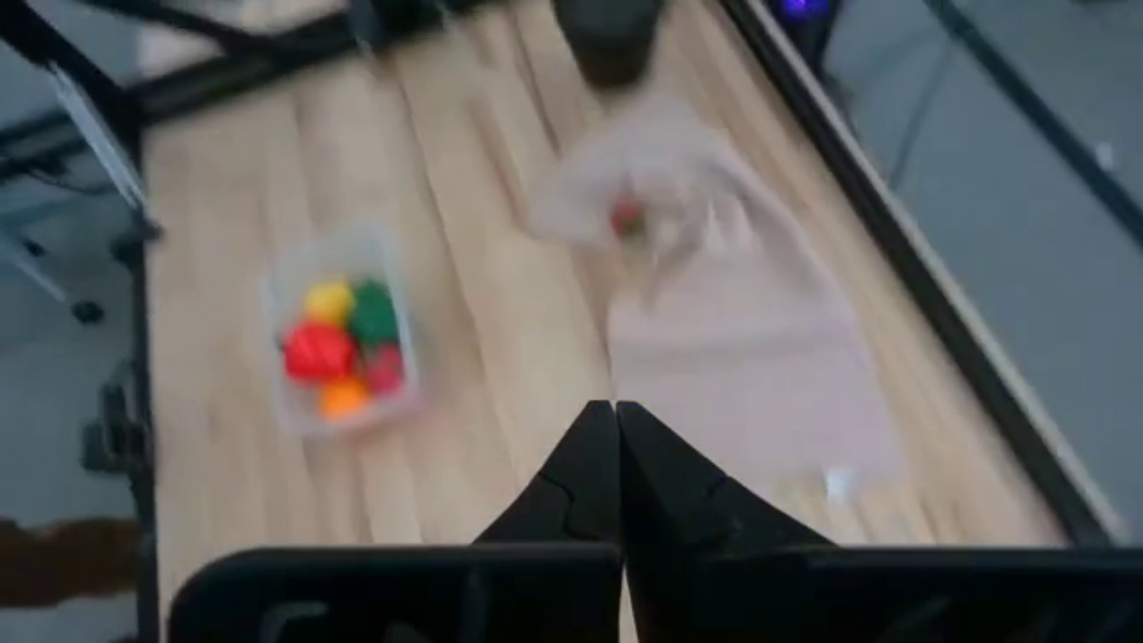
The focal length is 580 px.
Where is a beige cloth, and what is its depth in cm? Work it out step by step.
Position in the image: (736, 347)
Edges: (599, 136), (811, 473)
Size in the image = sqrt((811 - 599)**2 + (473 - 136)**2) = 398 px
True size ~ 38.5 cm
Depth = focal length * true size / size in the image = 580 * 38.5 / 398 = 56.1 cm
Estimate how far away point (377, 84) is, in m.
0.697
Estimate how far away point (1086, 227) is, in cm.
139.9
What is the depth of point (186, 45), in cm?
74.9
